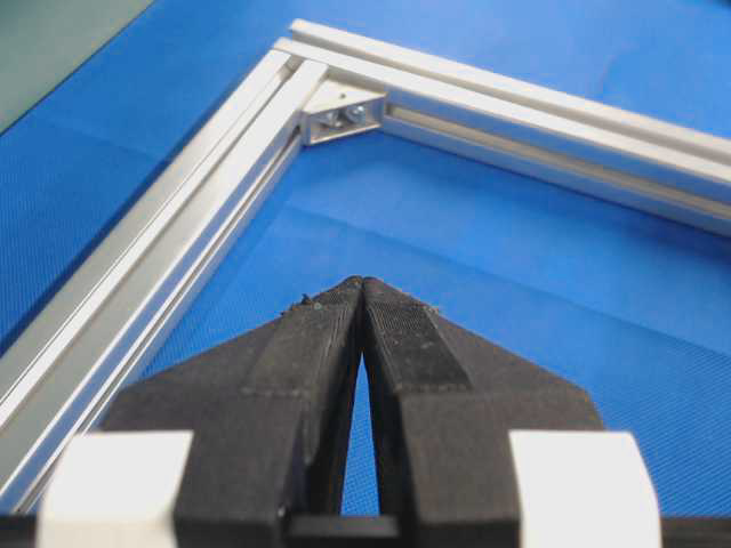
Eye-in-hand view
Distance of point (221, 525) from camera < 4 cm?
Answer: no
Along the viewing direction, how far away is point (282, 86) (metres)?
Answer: 0.343 m
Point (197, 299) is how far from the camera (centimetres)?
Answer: 27.4 cm
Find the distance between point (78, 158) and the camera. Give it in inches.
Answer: 12.6 in
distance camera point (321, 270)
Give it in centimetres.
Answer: 28.7 cm
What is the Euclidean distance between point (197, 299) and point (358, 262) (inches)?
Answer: 2.5 in
